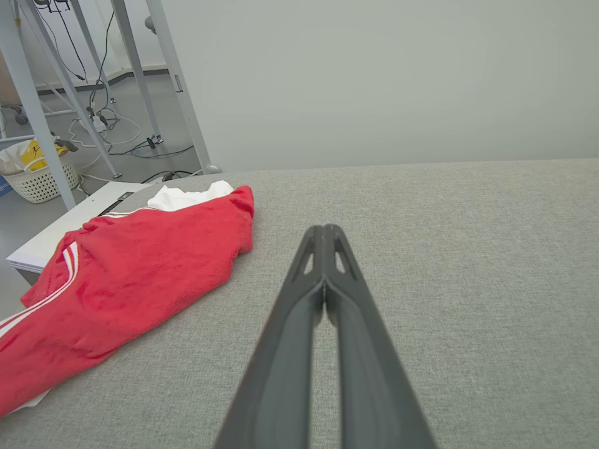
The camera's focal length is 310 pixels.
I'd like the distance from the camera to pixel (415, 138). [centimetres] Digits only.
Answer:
63.7
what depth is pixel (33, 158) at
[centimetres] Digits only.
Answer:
124.9
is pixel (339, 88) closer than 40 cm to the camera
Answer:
no
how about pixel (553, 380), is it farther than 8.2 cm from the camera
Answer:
yes
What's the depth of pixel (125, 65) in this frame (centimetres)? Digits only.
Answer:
275.7
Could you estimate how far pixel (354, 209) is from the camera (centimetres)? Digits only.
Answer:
35.5
